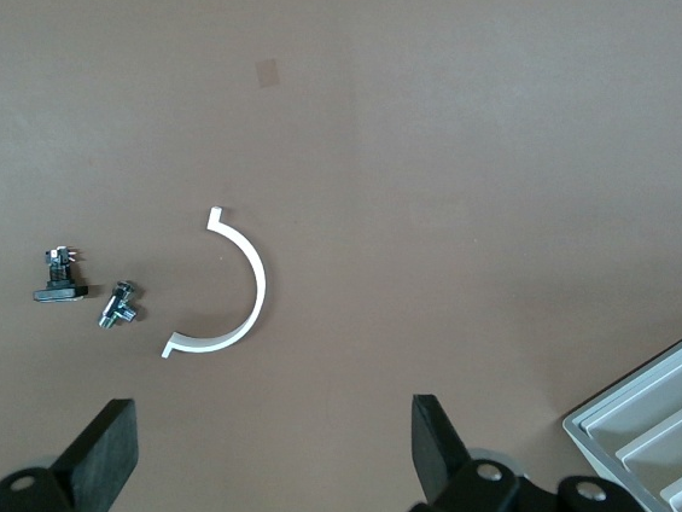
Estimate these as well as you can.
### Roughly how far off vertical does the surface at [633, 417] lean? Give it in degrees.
75 degrees

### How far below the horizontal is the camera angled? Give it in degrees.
78 degrees

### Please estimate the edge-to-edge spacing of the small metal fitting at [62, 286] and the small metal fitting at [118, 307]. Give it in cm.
2.8 cm

